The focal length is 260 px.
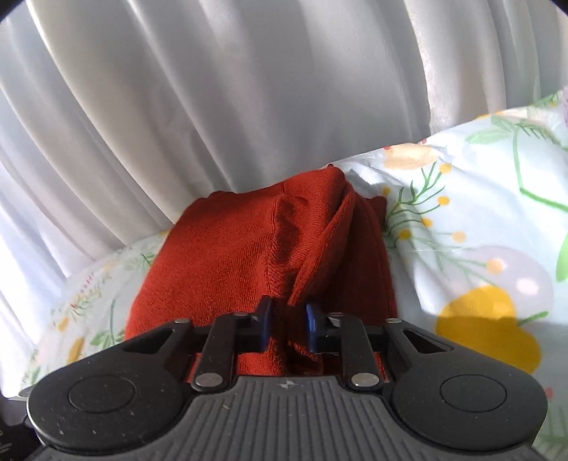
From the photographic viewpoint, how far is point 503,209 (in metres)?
0.189

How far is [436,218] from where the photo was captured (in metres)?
0.219

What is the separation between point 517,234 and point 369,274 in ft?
0.478

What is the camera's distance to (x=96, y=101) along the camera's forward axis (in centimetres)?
29.0

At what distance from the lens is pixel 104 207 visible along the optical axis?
1.527 feet

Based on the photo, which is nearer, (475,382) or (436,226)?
(475,382)

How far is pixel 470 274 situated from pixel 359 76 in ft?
0.975

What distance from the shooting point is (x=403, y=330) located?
82 millimetres

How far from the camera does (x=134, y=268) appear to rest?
0.429 meters

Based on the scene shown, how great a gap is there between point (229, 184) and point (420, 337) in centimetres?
42.9

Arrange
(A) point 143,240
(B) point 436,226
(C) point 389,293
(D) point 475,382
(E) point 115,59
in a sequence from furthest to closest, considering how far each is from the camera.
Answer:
1. (A) point 143,240
2. (E) point 115,59
3. (B) point 436,226
4. (C) point 389,293
5. (D) point 475,382

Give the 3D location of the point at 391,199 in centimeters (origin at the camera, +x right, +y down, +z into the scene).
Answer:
(10.5, -4.4, 26.2)

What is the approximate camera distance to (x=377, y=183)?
0.945ft

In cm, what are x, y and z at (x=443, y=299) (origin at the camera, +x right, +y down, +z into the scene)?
(11.1, 4.2, 16.7)

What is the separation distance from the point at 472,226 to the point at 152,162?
455 millimetres

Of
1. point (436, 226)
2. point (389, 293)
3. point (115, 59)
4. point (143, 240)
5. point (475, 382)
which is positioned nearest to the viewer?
point (475, 382)

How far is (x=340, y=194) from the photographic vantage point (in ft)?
0.735

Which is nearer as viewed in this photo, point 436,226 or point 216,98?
point 436,226

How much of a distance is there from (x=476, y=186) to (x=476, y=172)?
0.098 ft

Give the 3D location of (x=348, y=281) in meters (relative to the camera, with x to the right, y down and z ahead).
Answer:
(0.037, 0.025, 0.166)

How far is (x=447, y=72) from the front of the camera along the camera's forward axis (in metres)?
0.272

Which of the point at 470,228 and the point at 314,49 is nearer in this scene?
the point at 470,228

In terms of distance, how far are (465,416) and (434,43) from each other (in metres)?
0.406
